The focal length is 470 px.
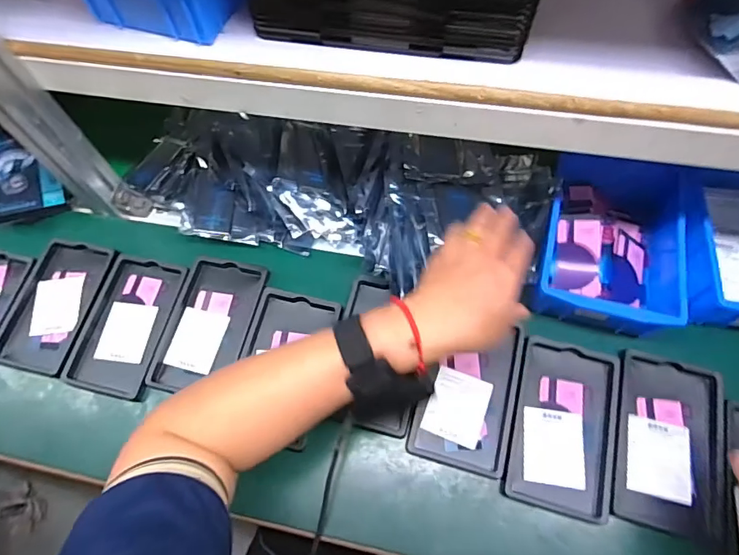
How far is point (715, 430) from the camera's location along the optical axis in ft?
1.558

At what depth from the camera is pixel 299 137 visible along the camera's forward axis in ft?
1.824

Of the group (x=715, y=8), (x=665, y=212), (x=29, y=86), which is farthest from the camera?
(x=665, y=212)

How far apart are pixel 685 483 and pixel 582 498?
0.101m

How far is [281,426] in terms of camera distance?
34.4cm

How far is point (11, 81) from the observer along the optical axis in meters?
0.418

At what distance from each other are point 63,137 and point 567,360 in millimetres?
582

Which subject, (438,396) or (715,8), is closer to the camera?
(715,8)

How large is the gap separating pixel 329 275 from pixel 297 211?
0.281 ft

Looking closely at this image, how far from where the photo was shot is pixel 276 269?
21.74 inches

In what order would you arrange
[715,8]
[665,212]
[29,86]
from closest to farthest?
1. [715,8]
2. [29,86]
3. [665,212]

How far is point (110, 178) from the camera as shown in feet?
1.861

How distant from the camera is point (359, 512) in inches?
17.91

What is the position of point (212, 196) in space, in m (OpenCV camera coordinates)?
(-0.192, -0.099, 0.568)

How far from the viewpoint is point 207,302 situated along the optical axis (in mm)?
543

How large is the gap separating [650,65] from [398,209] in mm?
253

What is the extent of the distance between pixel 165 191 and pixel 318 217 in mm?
210

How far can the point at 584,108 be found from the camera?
1.206ft

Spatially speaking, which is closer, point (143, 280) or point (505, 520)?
point (505, 520)

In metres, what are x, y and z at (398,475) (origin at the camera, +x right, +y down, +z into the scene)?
(0.028, 0.194, 0.466)

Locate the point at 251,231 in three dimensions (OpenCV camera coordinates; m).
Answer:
(-0.145, -0.056, 0.570)

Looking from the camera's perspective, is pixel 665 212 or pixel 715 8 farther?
pixel 665 212

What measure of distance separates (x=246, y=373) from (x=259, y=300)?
0.183 meters
